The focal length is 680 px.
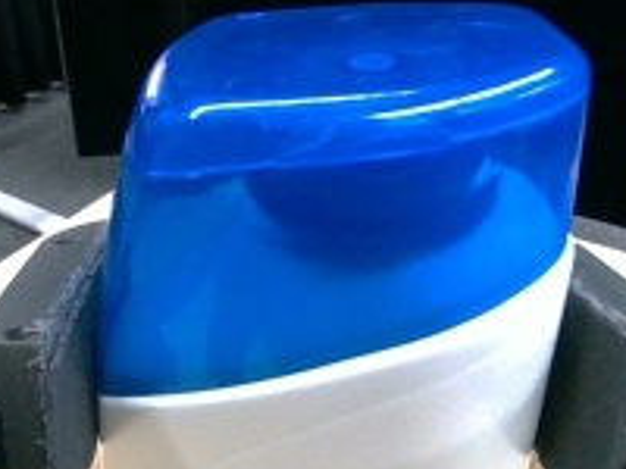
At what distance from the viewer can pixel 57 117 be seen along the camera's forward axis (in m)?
2.134

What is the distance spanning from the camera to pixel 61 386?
0.069m

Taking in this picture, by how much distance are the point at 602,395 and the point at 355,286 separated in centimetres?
3.4

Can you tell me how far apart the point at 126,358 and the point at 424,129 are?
3.9cm

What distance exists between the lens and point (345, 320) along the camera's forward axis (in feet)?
0.223

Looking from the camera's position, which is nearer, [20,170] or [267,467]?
[267,467]

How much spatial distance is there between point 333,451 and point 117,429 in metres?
0.025

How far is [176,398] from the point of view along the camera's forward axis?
0.072 m

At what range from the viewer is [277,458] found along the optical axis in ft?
0.237

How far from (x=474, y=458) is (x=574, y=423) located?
0.051ft

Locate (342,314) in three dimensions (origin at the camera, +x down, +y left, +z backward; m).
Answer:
(0.008, -0.003, -0.068)

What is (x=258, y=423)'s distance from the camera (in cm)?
7.1

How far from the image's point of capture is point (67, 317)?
0.072 m

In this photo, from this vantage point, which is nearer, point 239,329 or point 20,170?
point 239,329

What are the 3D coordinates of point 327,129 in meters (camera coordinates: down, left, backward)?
(-0.009, -0.001, -0.062)

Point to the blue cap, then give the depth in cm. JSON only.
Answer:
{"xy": [345, 186], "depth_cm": 6.3}

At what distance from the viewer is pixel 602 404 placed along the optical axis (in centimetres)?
8.0

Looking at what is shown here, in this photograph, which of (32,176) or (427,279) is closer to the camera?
(427,279)
